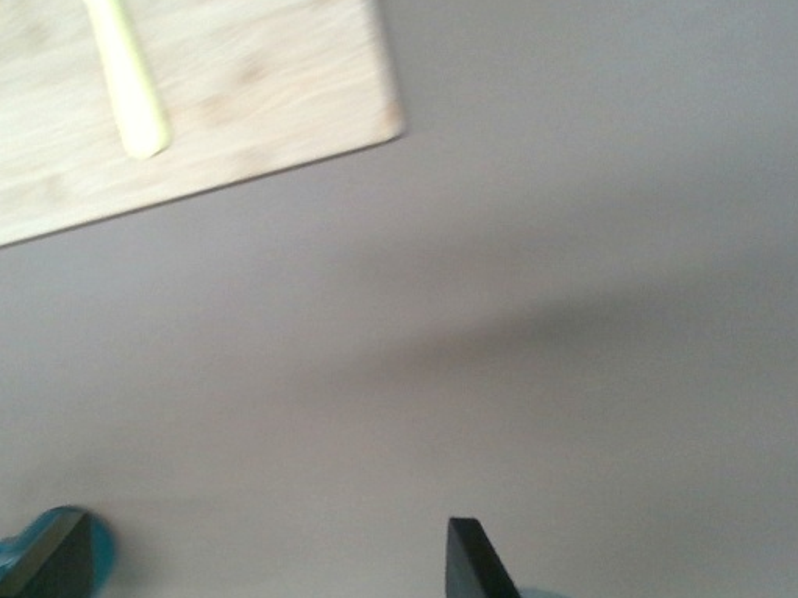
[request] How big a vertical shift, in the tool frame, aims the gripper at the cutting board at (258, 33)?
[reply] In the gripper's frame, the cutting board sits relative to its pointing line, up or down, at 20.9 centimeters up.
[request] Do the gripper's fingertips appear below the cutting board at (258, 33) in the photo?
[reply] Yes.
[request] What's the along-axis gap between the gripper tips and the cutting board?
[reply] The approach-axis offset between the TCP and the cutting board is 24.5 centimeters.
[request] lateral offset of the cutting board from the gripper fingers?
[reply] To be in line with the cutting board, the fingertips should slide 2.4 centimeters to the left.
